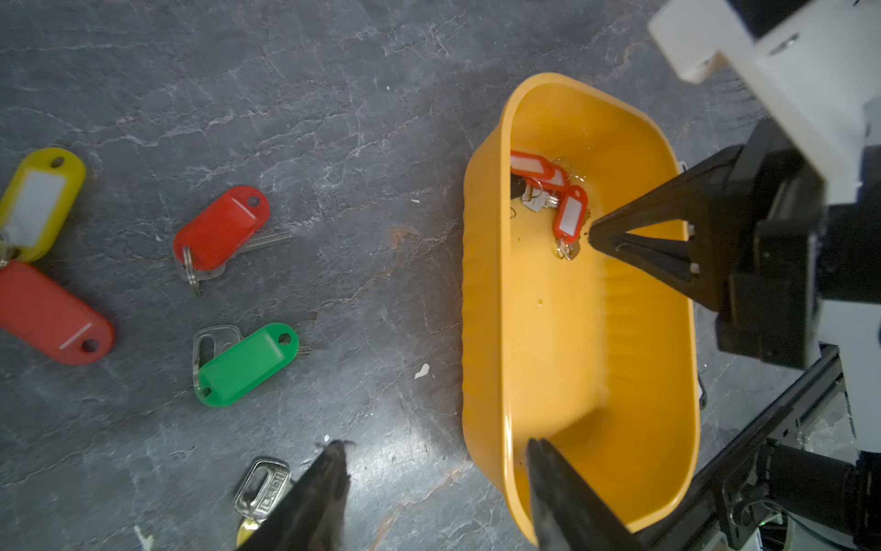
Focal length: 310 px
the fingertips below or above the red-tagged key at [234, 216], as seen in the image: Below.
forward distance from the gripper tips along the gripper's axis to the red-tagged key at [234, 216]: 9.2 cm.
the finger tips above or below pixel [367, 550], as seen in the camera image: Above.
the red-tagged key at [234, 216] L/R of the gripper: Left.
